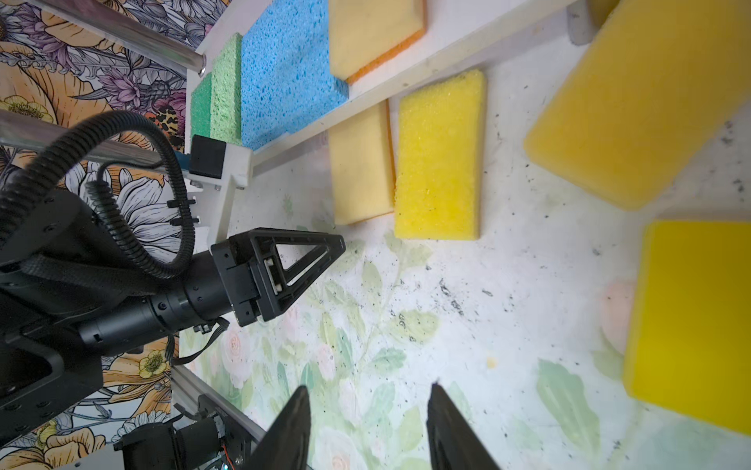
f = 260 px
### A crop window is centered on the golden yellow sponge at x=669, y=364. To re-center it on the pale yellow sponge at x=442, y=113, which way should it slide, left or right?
left

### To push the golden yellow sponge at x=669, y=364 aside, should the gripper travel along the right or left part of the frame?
right

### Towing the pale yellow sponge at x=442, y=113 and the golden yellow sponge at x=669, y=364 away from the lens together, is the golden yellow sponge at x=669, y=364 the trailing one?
yes

